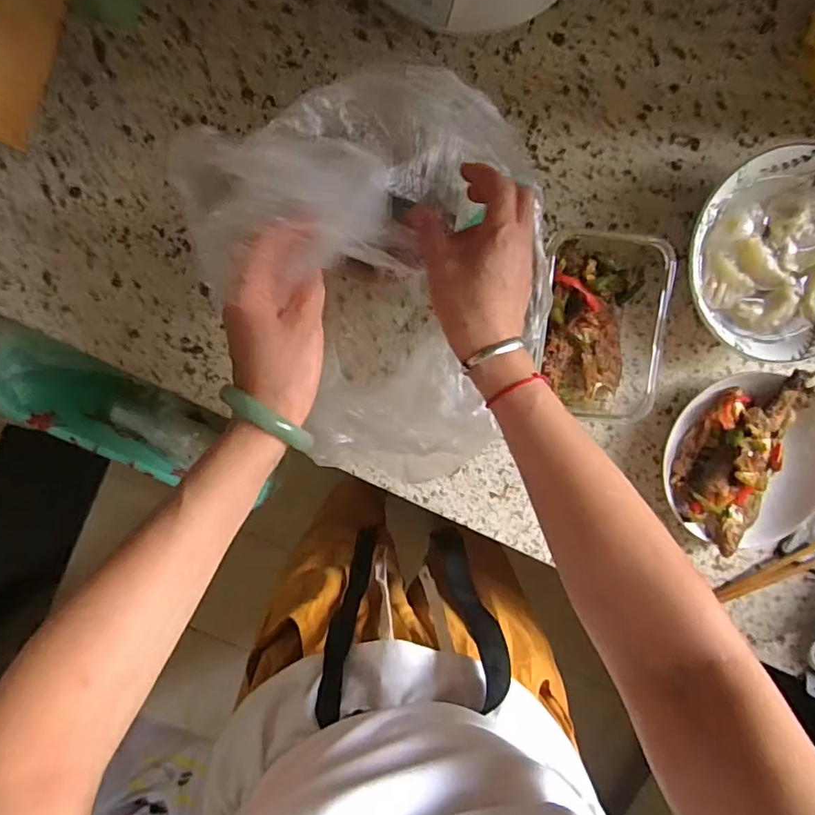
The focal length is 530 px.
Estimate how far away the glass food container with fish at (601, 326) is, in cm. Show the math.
Endpoints: (608, 231), (608, 423)
Real size ≈ 17.1 cm
Size in the image = 423 − 231 = 192 px
Depth = focal length × real size ÷ size in the image = 530 × 17.1 ÷ 192 = 47.2 cm
